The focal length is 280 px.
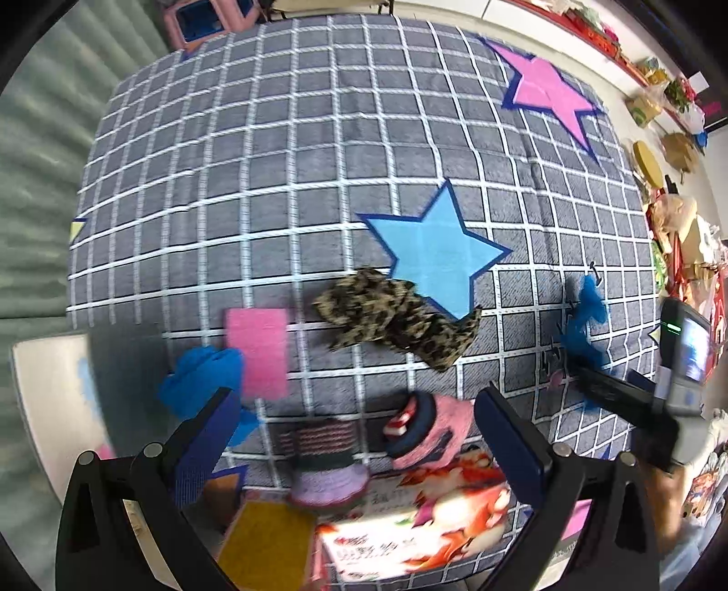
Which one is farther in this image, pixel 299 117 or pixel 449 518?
pixel 299 117

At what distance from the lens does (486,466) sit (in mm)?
190

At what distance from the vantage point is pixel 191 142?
0.689 ft

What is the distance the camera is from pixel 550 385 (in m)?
0.223

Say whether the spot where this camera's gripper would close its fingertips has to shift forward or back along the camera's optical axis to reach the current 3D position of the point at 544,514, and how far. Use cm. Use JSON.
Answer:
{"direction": "back", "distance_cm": 9.0}

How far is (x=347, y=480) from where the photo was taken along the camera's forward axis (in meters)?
0.177

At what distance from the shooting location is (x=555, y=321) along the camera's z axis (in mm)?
224

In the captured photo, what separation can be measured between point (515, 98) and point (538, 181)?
0.388 feet

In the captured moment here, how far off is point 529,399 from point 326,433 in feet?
0.632

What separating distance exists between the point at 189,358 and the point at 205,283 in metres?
0.075

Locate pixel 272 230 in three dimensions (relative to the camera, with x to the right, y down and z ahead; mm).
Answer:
(-70, -65, 216)

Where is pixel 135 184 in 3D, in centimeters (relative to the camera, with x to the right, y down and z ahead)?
(-23.9, -13.5, 20.7)

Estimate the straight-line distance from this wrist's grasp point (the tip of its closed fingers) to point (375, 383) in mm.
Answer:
94

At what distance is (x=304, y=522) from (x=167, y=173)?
34.5 cm

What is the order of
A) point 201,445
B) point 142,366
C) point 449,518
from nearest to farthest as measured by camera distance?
point 201,445
point 449,518
point 142,366

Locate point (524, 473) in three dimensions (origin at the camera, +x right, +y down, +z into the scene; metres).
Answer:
(0.051, 0.050, 0.063)

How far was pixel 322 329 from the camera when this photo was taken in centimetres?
21.9

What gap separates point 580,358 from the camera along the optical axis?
0.689 feet

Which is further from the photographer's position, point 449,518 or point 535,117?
point 535,117

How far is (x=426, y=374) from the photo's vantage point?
221 millimetres

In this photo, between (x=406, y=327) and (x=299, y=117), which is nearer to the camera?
(x=406, y=327)

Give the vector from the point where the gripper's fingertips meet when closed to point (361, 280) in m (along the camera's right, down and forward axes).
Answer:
(0.003, -0.054, 0.049)

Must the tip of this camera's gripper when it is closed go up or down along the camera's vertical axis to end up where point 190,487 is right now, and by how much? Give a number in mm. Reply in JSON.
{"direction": "down", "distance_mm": 20}

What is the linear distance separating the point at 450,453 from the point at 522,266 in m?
0.174

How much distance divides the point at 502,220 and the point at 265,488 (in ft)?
1.106

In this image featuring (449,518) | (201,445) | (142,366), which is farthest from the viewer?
(142,366)

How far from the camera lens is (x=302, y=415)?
218 millimetres
